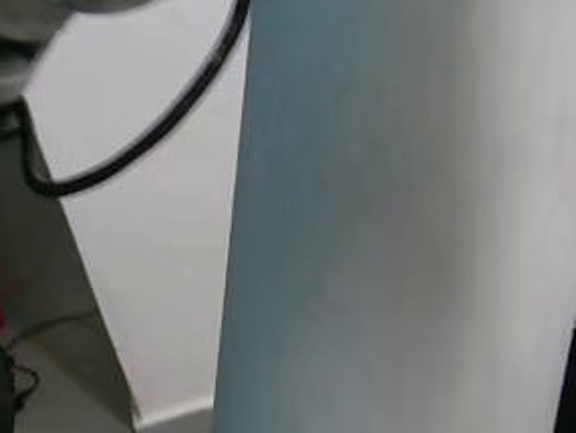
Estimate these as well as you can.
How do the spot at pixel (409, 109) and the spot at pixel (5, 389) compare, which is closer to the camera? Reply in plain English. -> the spot at pixel (409, 109)
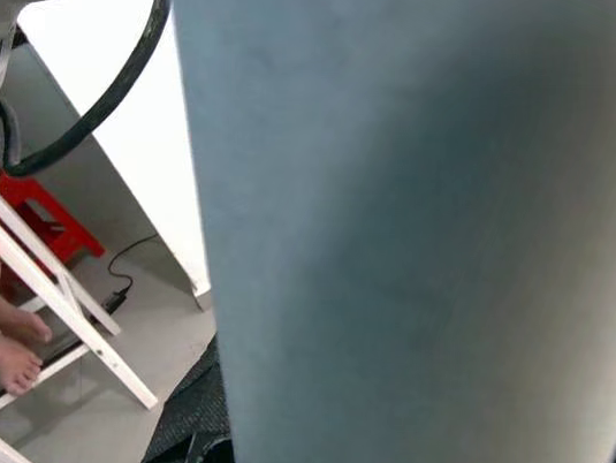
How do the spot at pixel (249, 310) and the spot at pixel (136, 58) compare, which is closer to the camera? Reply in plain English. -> the spot at pixel (249, 310)
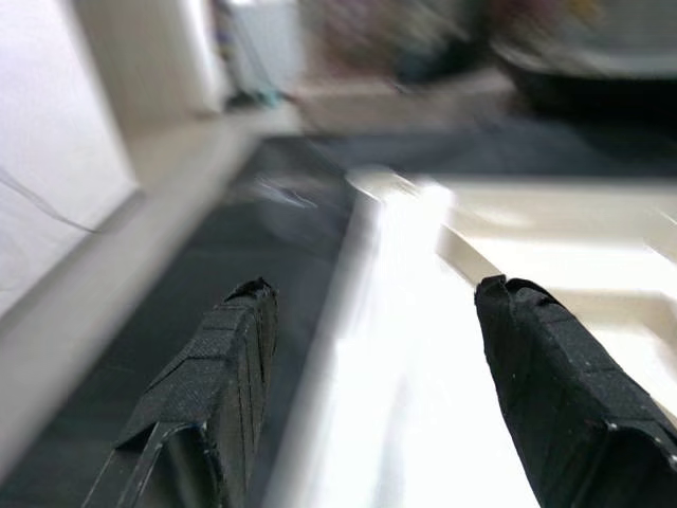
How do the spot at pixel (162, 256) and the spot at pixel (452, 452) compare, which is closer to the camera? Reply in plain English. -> the spot at pixel (452, 452)
